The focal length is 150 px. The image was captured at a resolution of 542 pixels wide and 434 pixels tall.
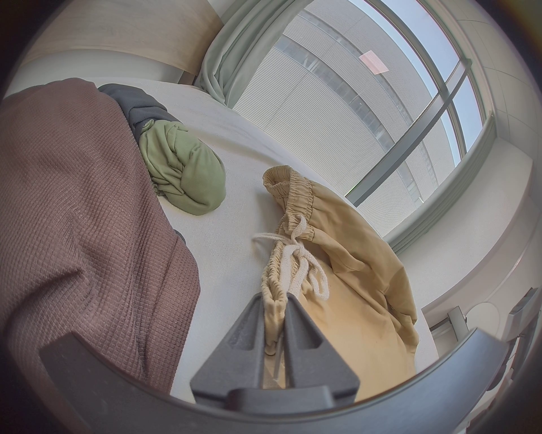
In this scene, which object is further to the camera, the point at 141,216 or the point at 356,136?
the point at 356,136

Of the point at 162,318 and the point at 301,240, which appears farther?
the point at 301,240

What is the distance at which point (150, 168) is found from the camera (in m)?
0.109

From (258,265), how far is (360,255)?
0.117m

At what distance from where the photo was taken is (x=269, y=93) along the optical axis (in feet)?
2.602

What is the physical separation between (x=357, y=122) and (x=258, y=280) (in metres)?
1.118

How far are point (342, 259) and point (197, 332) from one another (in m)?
0.152

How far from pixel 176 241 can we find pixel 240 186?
140mm

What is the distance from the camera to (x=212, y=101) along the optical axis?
0.634 m

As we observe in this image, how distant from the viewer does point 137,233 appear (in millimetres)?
72

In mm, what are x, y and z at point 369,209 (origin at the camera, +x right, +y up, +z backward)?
(1001, 76, -1318)

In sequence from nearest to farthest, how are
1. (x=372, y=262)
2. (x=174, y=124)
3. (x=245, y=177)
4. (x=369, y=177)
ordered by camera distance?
(x=174, y=124) < (x=372, y=262) < (x=245, y=177) < (x=369, y=177)

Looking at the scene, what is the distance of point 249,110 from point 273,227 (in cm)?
97.9

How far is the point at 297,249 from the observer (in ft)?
0.415

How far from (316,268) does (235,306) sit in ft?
0.255

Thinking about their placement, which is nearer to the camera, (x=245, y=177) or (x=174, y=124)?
(x=174, y=124)

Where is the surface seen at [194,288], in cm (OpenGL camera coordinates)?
(-5.3, -5.0, -8.9)

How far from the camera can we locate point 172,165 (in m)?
0.123

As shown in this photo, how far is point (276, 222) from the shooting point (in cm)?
21.5

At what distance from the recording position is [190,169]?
0.427ft

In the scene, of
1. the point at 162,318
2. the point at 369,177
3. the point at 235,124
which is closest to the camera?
the point at 162,318

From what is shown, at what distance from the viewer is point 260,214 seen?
7.97 inches

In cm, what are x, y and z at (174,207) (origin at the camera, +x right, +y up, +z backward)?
(-9.4, 0.9, -12.7)
